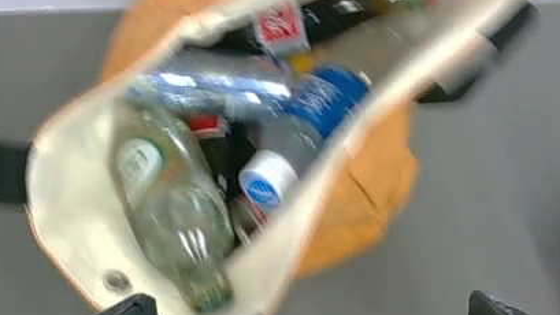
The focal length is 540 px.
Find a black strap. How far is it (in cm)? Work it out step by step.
Pixel: (3, 186)
Edges: (2, 203), (7, 141)
Size in the image = sqrt((7 - 2)^2 + (203 - 141)^2) = 62 px
Physical size: about 3.1 cm
Depth = focal length * physical size / size in the image = 540 * 3.1 / 62 = 27.0 cm
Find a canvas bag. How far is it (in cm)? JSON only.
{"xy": [78, 222], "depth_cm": 32.0}
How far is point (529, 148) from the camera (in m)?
0.64
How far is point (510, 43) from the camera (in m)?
0.30
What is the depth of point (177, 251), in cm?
36.7
